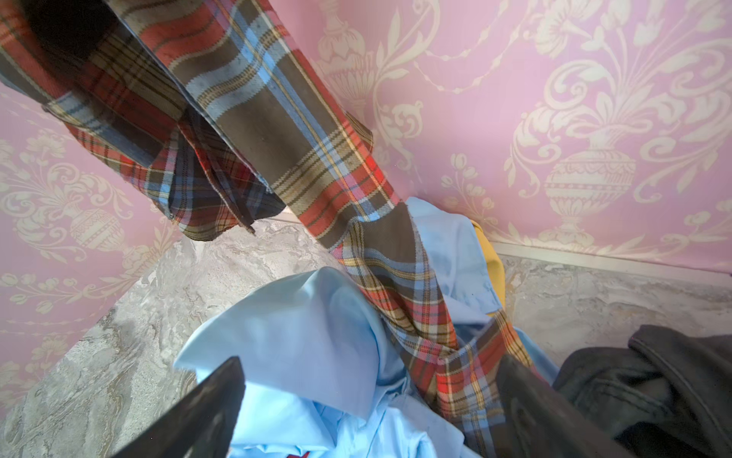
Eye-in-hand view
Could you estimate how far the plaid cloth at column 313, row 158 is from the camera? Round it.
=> 6 inches.
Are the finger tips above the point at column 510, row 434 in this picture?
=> Yes.
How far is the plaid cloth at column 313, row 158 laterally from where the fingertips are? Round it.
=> Left: 1 inch.
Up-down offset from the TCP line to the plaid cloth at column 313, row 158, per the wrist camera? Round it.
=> Up: 2 inches.
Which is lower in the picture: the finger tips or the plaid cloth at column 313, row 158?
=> In the picture, the finger tips appear lower than the plaid cloth at column 313, row 158.
